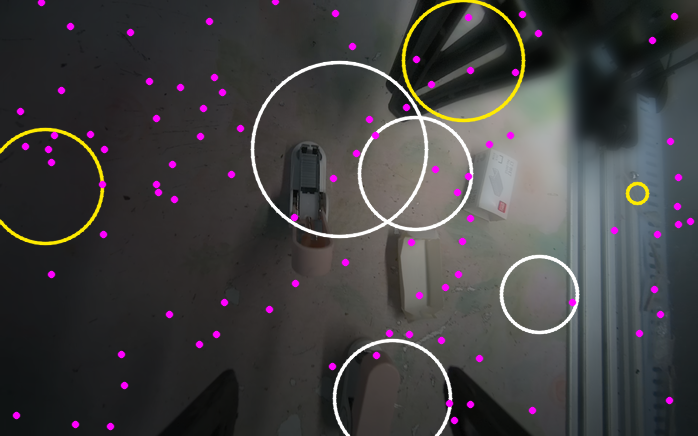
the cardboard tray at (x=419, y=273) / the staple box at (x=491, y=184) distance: 10 cm
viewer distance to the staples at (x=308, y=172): 18 cm
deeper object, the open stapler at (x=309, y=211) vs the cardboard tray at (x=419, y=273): The cardboard tray
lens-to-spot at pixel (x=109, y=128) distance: 17 cm
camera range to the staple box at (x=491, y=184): 21 cm
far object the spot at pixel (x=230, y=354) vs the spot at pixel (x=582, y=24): The spot at pixel (x=230, y=354)
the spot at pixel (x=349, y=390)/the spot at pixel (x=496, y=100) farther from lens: The spot at pixel (x=496, y=100)
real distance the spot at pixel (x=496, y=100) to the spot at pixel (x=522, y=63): 17 cm
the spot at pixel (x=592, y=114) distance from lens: 26 cm
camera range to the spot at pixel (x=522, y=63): 11 cm
